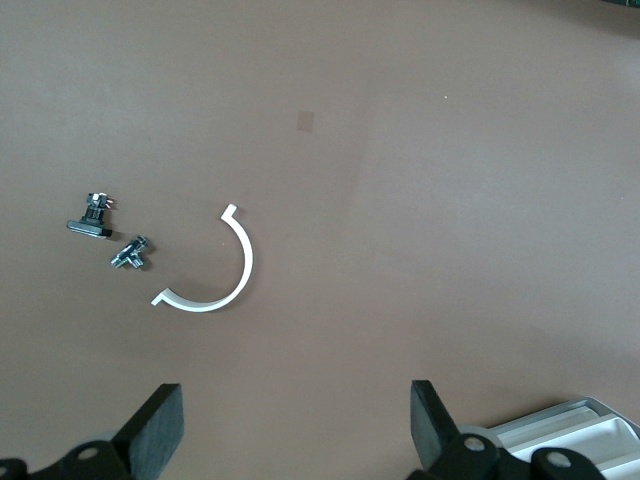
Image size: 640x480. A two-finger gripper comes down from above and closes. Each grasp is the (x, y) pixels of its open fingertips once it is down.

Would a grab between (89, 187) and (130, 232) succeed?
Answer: No

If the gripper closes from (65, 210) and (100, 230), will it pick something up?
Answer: No

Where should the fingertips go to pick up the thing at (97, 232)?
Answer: [[79, 194], [115, 243]]

